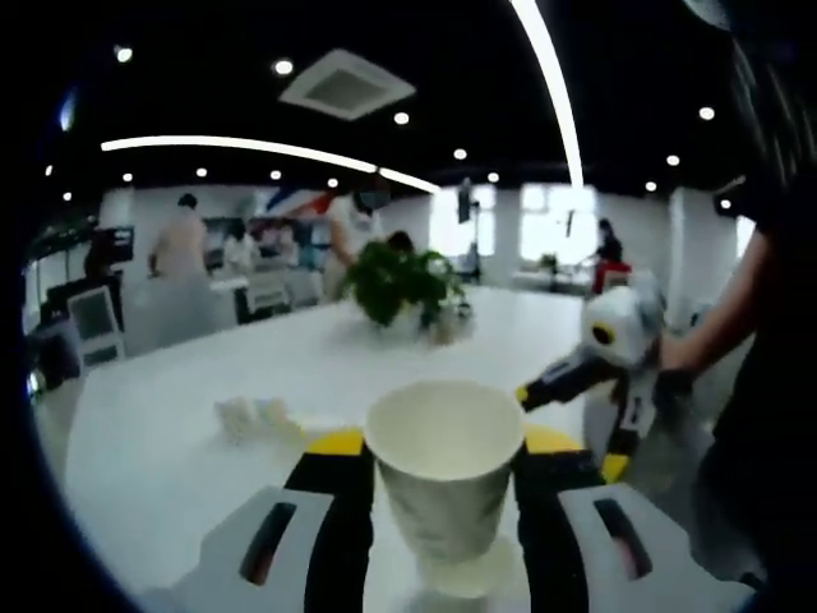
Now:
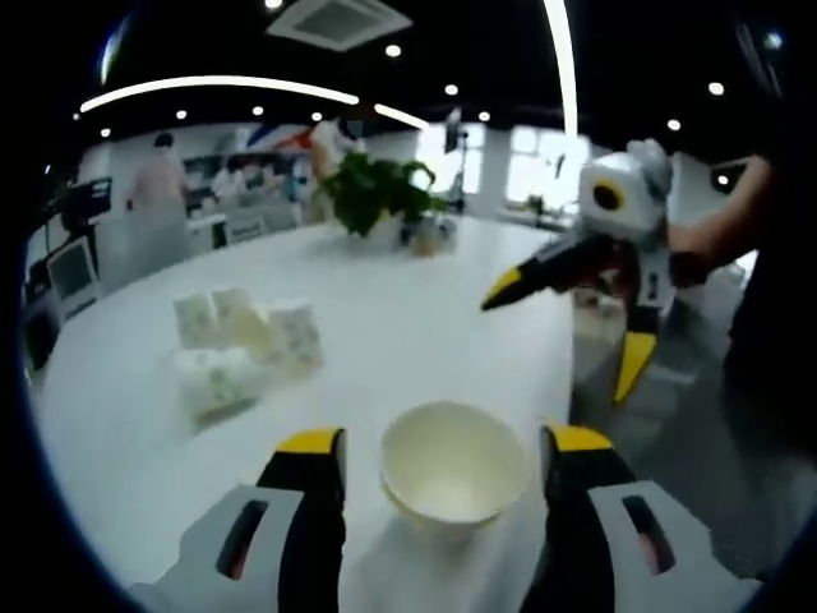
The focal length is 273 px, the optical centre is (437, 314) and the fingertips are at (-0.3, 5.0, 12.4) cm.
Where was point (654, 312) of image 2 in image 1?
[633, 434]
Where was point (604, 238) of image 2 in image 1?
[601, 362]
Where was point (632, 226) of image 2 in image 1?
[624, 357]
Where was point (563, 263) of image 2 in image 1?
[565, 383]
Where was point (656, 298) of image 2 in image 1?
[638, 421]
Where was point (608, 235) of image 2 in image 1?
[605, 360]
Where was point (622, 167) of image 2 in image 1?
[615, 311]
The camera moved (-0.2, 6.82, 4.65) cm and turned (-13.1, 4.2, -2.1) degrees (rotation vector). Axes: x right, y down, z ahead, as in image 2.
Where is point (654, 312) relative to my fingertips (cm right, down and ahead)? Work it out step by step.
Match in image 1: (633, 434)
Lens distortion: too large to triangulate
Depth ≈ 14.4 cm
Right of the camera ≈ 14.9 cm
Down from the camera ≈ -0.2 cm
From the fingertips = (right, down, depth) - fingertips = (14.9, -0.2, 14.4) - (-0.3, 5.0, 12.4) = (15.2, -5.2, 2.0) cm
Between the fingers? no
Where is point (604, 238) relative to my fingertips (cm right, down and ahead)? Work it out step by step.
Match in image 1: (601, 362)
Lens distortion: too large to triangulate
Depth ≈ 20.6 cm
Right of the camera ≈ 15.1 cm
Down from the camera ≈ -6.9 cm
From the fingertips = (right, down, depth) - fingertips = (15.1, -6.9, 20.6) - (-0.3, 5.0, 12.4) = (15.4, -11.9, 8.2) cm
Between the fingers? no
